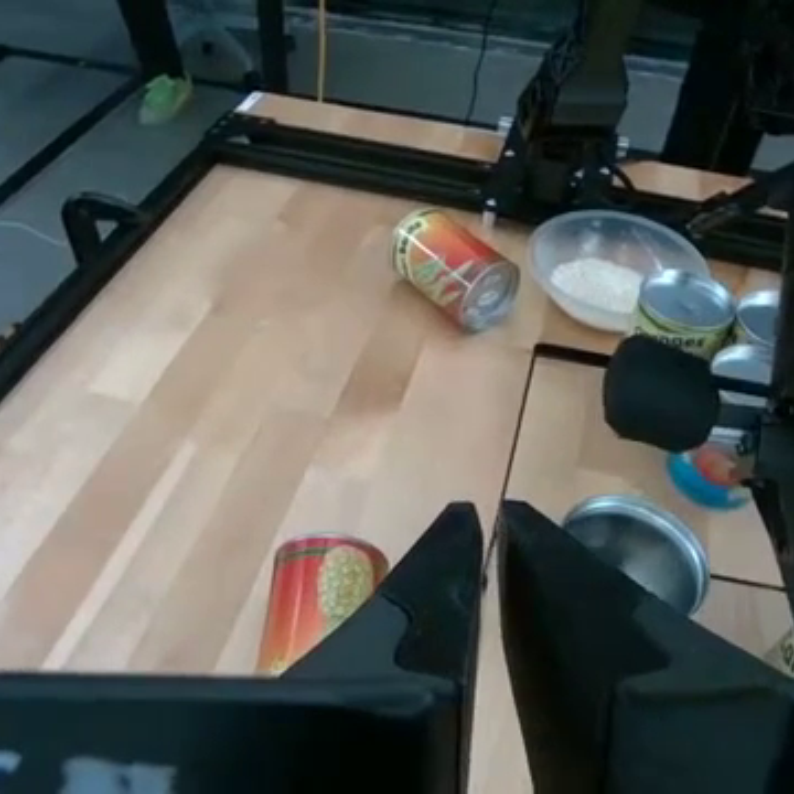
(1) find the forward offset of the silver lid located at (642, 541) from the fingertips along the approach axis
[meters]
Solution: approx. 0.183m
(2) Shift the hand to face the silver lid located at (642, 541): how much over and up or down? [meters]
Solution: 0.091m to the right / 0.112m down
